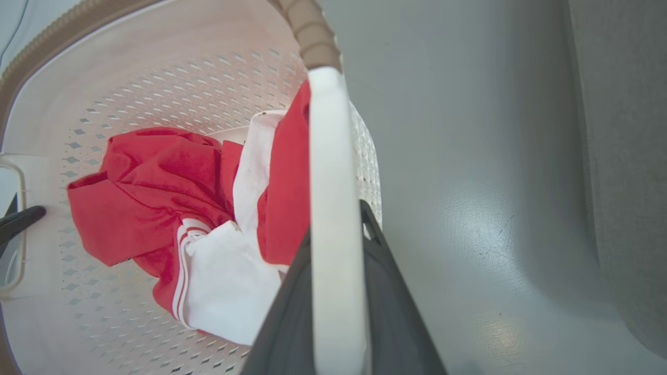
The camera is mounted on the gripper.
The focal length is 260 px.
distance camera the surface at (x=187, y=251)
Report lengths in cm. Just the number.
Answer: 16.1
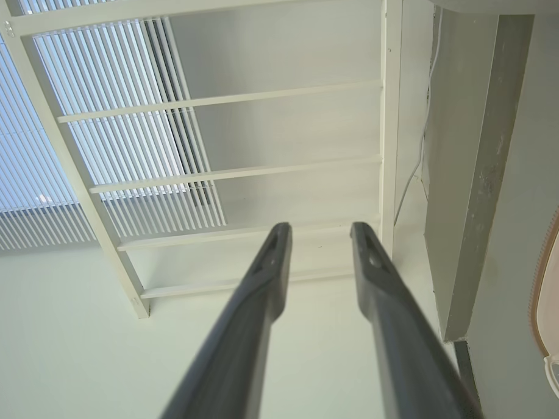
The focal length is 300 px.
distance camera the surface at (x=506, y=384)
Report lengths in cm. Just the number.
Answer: 71.0
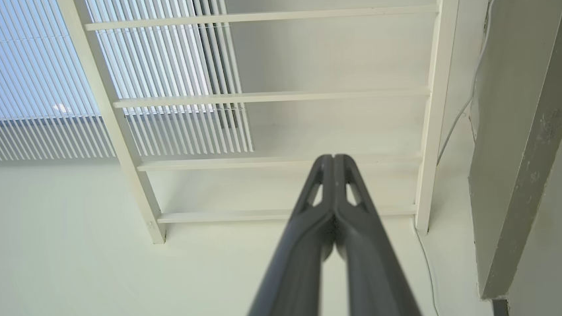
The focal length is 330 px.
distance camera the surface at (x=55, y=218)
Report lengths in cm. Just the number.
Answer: 124.5
